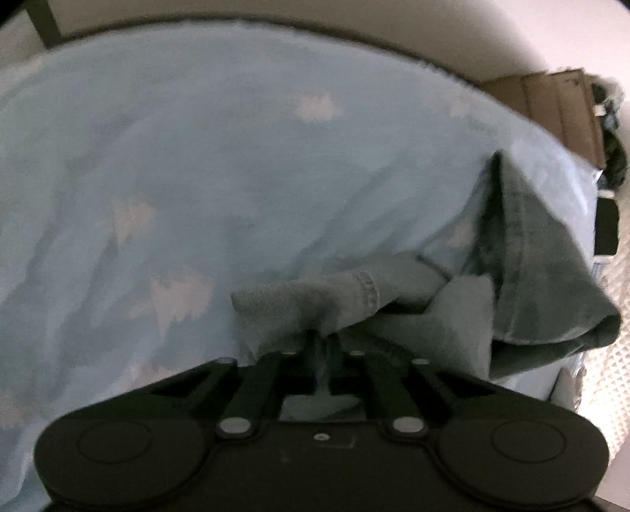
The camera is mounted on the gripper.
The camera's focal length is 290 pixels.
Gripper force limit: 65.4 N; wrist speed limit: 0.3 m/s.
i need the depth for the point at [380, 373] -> 8.9 cm
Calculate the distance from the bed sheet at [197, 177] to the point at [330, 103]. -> 10.8 cm
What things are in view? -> A light blue sheet with pale star-like patches, a crumpled grey-green cloth, a brown box-like object, some dark items at the right edge, and a black gripper.
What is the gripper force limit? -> The gripper force limit is 65.4 N.
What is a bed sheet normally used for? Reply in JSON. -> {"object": "bed sheet", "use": "covering a mattress"}
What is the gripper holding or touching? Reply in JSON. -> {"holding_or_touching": "grey-green cloth"}
